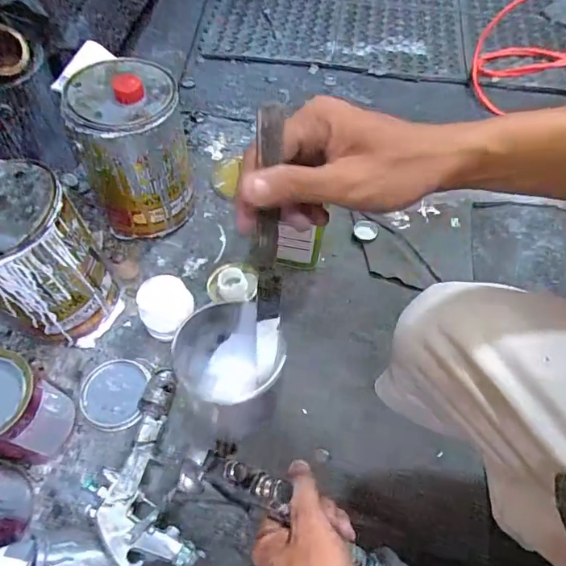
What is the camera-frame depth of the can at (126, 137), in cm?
72.7
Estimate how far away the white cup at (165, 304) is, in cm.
67.9
